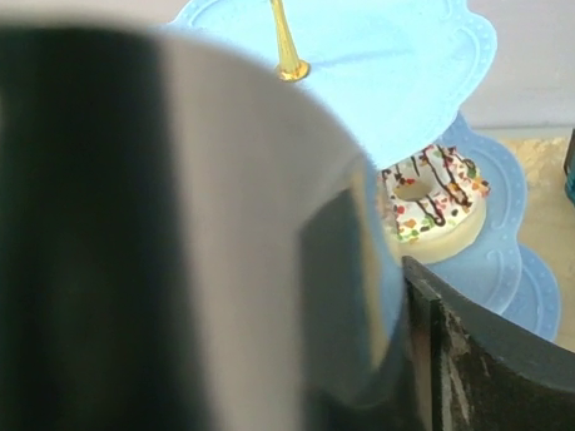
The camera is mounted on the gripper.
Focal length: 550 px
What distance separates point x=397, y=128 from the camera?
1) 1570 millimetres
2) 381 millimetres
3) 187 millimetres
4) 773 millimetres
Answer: 3
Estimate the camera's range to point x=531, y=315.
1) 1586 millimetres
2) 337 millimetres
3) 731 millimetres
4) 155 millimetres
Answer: 2
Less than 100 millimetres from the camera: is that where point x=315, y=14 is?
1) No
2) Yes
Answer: 1
